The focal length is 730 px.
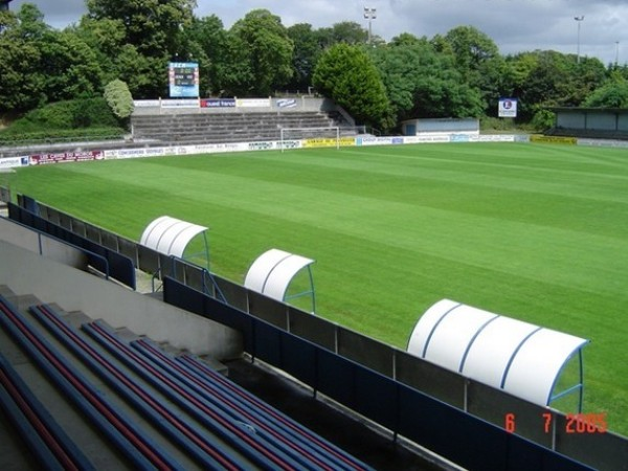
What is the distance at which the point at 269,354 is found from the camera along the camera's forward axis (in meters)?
14.0

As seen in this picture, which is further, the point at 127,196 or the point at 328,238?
the point at 127,196

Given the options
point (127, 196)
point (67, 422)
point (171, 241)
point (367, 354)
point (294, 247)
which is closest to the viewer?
point (67, 422)

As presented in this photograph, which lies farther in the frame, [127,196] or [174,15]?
[174,15]

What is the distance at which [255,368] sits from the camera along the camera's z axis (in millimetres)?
14328

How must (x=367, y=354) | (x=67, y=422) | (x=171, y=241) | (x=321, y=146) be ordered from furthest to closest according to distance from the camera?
1. (x=321, y=146)
2. (x=171, y=241)
3. (x=367, y=354)
4. (x=67, y=422)

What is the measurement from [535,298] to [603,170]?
32116mm

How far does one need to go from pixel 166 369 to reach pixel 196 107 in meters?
67.4

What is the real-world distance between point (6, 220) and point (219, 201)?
13.6m

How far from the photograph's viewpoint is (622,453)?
29.8ft

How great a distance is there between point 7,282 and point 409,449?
813 cm

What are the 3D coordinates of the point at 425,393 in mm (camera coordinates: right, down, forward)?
(1799, 2542, 11766)

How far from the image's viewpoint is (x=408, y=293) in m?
19.3

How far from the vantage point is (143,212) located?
31.8 m

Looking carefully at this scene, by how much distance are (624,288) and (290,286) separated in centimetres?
908

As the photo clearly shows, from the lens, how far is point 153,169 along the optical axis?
49.7 m

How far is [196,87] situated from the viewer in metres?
73.0

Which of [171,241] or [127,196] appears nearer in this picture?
[171,241]

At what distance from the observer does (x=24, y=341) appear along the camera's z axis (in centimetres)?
1009

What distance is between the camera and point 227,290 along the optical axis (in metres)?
16.7

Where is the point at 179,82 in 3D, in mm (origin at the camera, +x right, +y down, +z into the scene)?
(-13362, -15234, 72438)

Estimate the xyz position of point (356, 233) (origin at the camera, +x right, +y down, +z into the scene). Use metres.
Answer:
(1.57, -0.06, 26.95)

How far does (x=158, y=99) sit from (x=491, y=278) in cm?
6035
